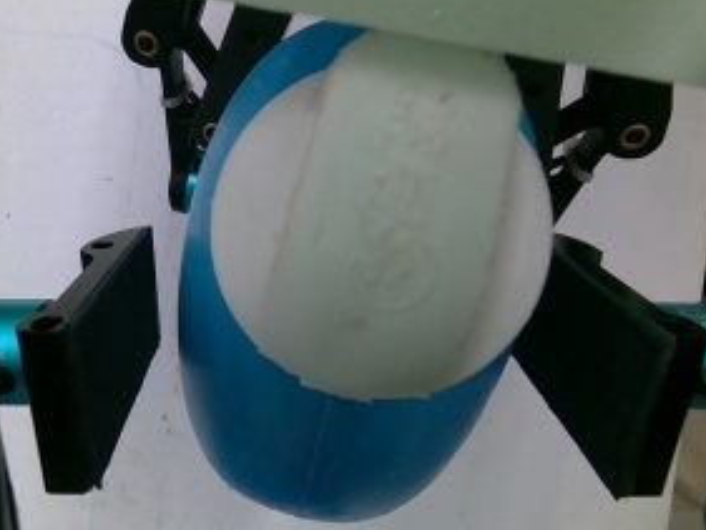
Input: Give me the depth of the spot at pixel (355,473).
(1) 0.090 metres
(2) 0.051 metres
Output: (1)
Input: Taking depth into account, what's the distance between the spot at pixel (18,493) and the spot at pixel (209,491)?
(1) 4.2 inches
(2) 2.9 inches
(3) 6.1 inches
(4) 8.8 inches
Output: (1)
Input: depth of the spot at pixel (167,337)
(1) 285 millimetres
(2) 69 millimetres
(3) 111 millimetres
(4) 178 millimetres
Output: (1)
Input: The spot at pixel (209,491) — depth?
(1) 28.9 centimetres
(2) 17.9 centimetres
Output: (1)
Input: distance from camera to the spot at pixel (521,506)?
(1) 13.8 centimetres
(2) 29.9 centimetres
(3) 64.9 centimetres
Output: (2)
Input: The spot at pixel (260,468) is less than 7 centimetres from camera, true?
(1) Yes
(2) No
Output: (2)
